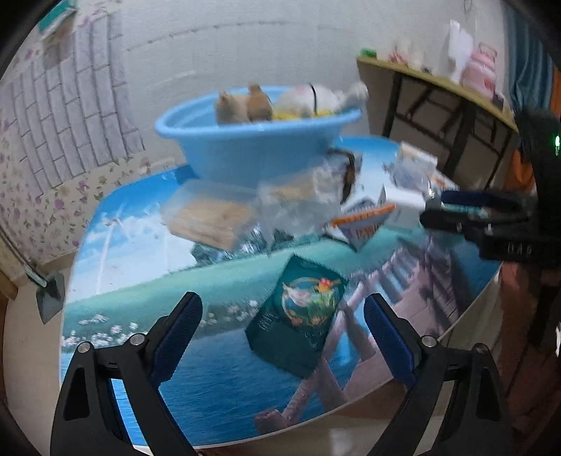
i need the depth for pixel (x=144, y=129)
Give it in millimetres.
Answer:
592
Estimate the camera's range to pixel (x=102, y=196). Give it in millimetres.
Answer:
676
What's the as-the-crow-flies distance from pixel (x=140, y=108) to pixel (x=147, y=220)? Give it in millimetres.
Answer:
618
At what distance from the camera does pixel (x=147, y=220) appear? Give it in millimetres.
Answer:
221
